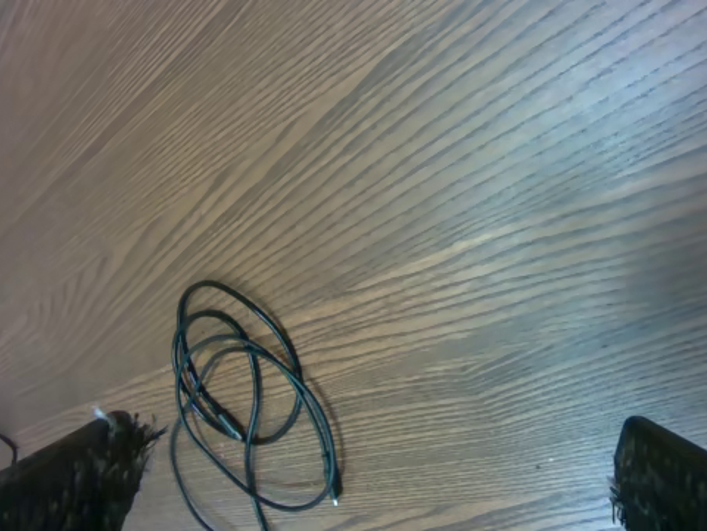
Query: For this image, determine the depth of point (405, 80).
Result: about 27.8 cm
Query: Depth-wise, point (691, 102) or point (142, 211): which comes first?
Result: point (691, 102)
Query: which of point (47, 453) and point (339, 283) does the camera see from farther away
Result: point (339, 283)
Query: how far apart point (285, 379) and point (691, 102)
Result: about 31.6 cm
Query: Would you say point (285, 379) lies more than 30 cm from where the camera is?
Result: yes
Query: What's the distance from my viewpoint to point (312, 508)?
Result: about 39.1 cm
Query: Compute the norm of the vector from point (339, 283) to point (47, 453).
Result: about 26.1 cm
